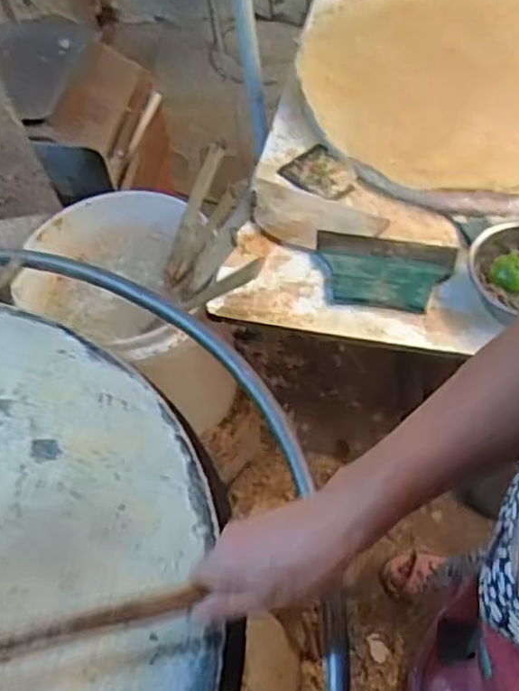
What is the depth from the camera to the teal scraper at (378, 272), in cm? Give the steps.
Opposite edges: (315, 254), (454, 270)
Actual size across the line of sight ≈ 18.9 cm
Apparent size = sqrt((454 - 315)^2 + (270 - 254)^2) = 140 px
Focal length ≈ 690 px
Depth = focal length * actual size / apparent size = 690 * 18.9 / 140 = 93.1 cm
